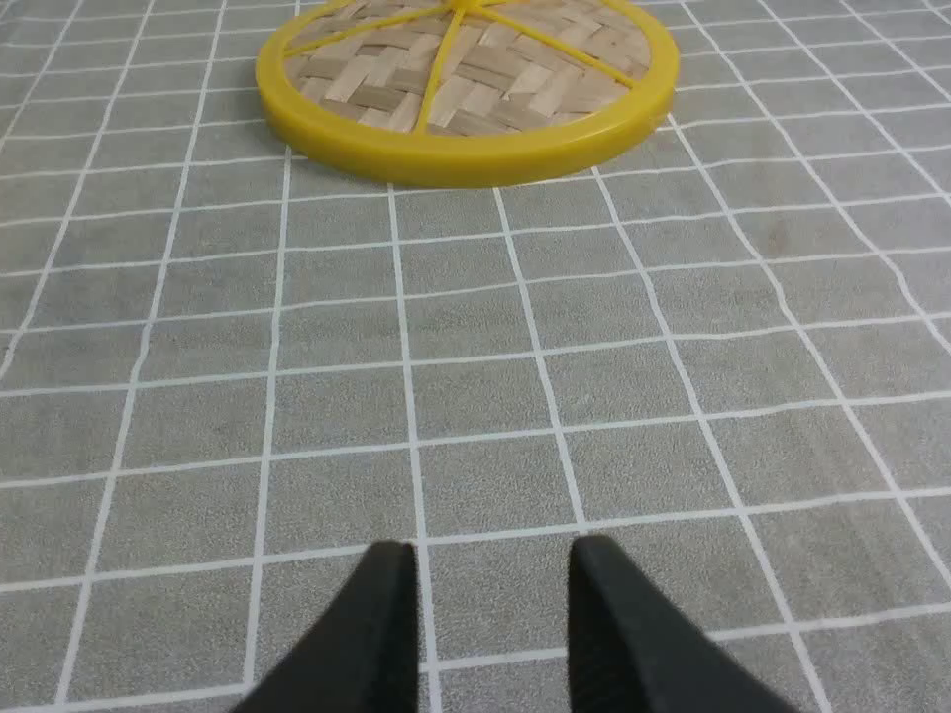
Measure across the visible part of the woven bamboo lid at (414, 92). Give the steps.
True size ≈ 20.8 cm
Opposite edges: (261, 92), (672, 92)
Size in the image = 672 - 261 = 411 px
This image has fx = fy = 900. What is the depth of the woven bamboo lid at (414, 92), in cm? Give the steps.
Depth = focal length × true size / size in the image = 900 × 20.8 / 411 = 45.5 cm
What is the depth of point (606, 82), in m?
0.447
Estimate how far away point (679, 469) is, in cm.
28.8
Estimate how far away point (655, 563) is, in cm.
26.1
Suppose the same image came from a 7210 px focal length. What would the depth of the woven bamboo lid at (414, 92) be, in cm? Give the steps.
Depth = focal length × true size / size in the image = 7210 × 20.8 / 411 = 364.9 cm
